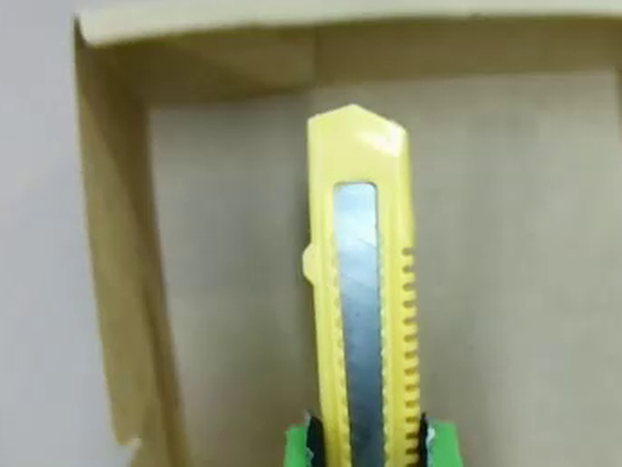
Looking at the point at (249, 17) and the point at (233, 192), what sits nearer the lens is the point at (249, 17).
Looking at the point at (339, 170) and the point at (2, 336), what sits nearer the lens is the point at (339, 170).
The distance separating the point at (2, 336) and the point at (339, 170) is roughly 0.162 metres.
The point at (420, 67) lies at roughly 0.214 metres from the camera.
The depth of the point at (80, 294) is 0.231 metres.
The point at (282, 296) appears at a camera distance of 0.231 metres.
